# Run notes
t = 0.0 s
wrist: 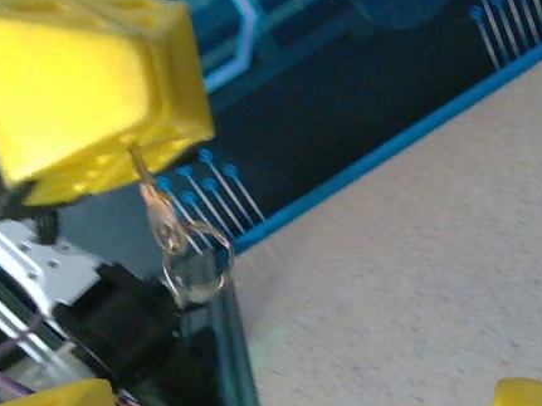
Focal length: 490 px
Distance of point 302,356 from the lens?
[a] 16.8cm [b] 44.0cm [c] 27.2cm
b

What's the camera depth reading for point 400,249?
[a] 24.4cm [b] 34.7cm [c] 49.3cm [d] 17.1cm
c

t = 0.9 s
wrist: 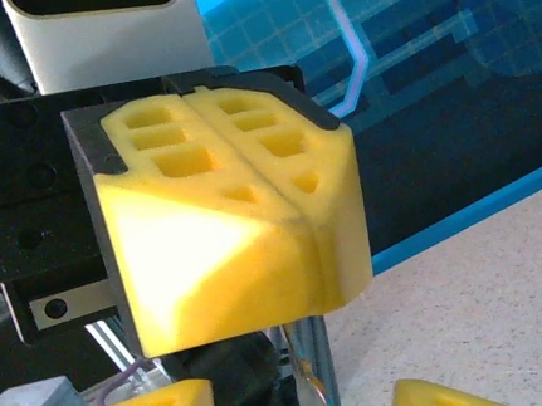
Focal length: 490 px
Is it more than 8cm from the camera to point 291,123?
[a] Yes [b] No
a

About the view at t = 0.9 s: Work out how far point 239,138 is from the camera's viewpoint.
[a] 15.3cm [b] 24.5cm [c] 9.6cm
c

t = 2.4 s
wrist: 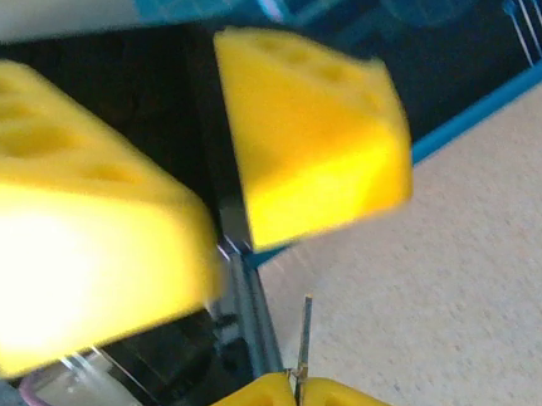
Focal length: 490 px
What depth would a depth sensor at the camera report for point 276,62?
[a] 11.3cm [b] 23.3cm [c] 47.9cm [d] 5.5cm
a

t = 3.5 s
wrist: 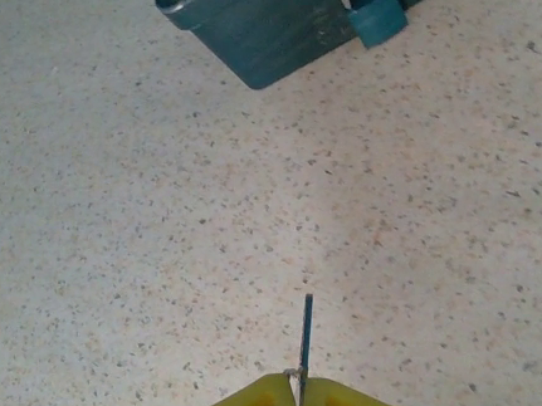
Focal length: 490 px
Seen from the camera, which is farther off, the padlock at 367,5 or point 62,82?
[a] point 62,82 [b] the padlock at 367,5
a

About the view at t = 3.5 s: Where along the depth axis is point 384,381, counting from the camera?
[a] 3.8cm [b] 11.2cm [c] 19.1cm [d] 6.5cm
c

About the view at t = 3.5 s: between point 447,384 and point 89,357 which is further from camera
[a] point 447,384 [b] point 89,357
b

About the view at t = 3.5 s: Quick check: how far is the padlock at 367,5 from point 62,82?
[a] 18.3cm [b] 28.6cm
b

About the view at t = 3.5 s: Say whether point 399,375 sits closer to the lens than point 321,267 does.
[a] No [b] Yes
b

